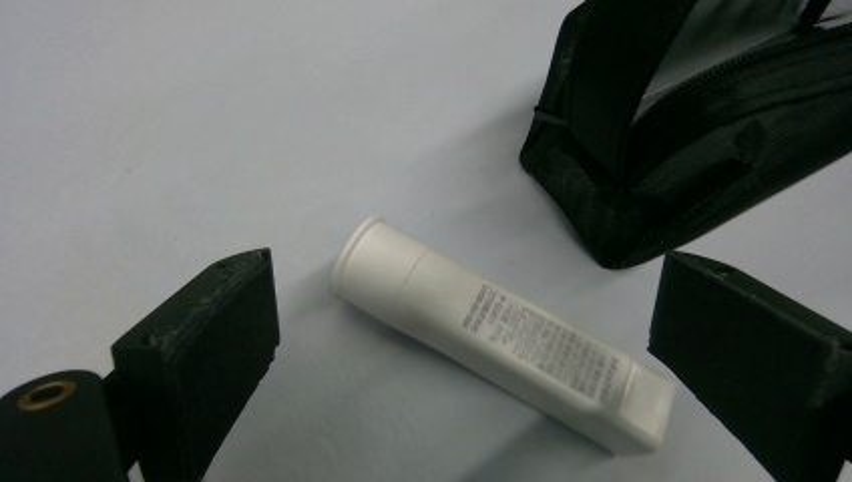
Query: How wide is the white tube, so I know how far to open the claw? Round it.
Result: ~2 cm.
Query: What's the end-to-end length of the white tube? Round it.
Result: ~9 cm.
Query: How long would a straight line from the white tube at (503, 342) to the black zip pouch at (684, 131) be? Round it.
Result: ~7 cm.
